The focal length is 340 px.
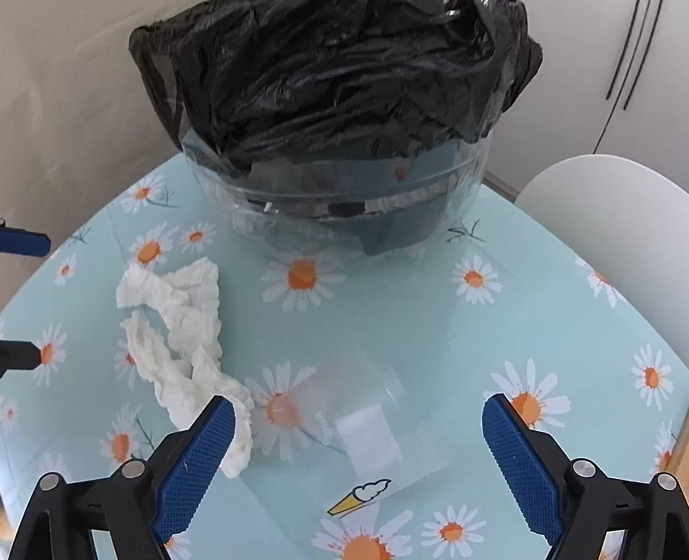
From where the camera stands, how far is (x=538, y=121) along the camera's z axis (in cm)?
96.2

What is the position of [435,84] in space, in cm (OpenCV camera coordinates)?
(3.0, -6.7, 9.8)

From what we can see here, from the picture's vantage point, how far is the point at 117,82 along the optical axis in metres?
0.382

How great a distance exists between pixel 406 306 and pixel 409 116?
145 mm

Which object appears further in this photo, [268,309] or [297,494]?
[268,309]

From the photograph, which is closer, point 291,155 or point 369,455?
point 291,155

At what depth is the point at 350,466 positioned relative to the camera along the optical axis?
0.578ft

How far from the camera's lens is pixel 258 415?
0.646 feet

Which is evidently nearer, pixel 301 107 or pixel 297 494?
pixel 301 107

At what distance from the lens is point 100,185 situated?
0.475m

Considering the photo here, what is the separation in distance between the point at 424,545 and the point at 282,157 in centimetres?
21.1

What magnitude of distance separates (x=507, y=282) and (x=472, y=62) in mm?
186

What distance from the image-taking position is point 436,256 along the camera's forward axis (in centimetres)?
25.4

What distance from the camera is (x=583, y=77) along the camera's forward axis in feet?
2.323

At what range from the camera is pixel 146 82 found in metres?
0.141

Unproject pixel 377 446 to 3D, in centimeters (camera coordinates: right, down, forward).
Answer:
(1.9, 9.8, 18.2)

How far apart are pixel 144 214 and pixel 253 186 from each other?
227 mm

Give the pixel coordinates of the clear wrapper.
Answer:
[366,426]
